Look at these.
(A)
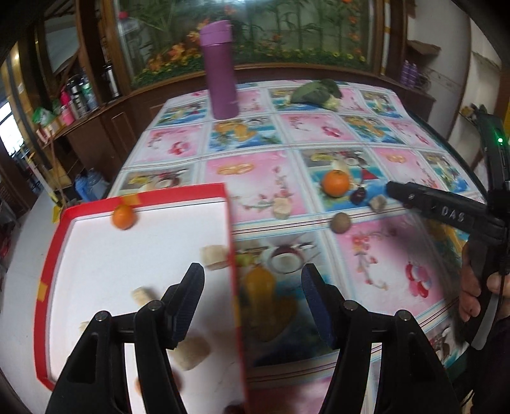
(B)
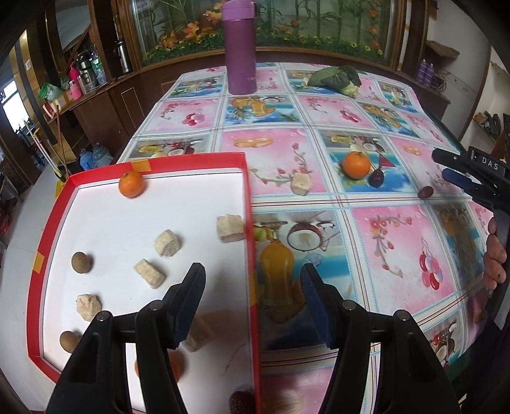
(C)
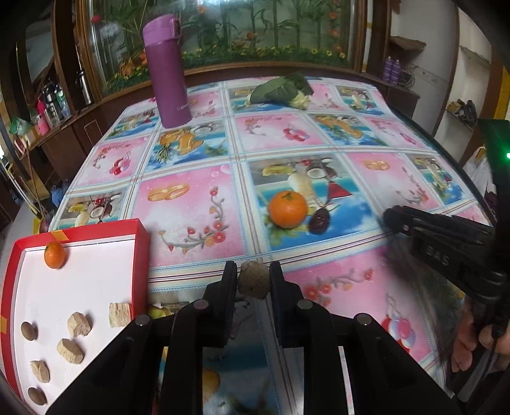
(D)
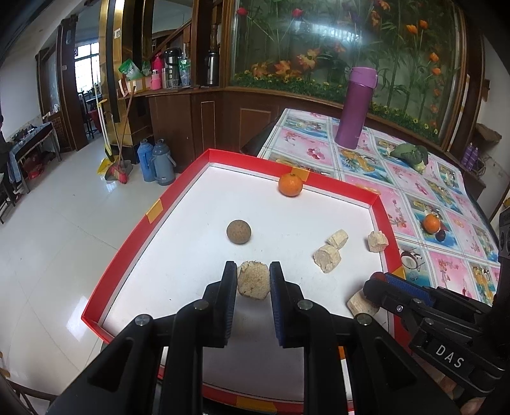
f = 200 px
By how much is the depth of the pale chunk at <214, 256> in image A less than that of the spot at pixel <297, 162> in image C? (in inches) 3.1
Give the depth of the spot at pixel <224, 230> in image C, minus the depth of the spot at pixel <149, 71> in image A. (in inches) -29.3
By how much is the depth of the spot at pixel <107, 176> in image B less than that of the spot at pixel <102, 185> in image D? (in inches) 51.8
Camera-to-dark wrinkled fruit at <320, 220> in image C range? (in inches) 6.7
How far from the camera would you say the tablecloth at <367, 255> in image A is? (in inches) 7.2
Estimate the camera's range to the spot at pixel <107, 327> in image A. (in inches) 2.2
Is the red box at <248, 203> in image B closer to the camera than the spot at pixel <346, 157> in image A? Yes
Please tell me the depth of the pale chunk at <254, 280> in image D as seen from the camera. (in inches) 5.8
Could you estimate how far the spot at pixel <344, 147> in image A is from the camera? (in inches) 11.9
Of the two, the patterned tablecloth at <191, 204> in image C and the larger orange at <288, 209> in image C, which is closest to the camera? larger orange
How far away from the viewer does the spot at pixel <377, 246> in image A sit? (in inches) 7.4
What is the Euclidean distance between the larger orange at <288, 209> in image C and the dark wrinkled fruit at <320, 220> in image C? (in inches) 1.3
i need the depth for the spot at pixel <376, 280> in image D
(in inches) 4.9
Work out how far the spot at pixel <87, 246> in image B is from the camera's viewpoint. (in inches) 6.4
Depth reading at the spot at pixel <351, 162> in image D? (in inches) 15.1
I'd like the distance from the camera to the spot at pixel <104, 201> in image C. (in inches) 8.5
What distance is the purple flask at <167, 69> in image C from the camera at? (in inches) 9.6
